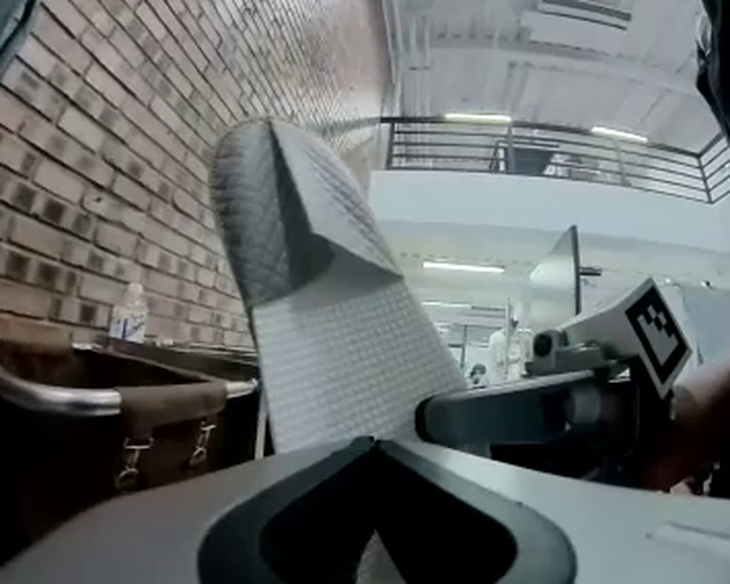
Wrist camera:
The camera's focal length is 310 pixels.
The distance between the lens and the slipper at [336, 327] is 0.16 m.
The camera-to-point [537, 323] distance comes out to 1.95 m.
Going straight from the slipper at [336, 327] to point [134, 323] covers 0.66 m.
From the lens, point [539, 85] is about 3.96 m away.
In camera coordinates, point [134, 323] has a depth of 0.60 m.
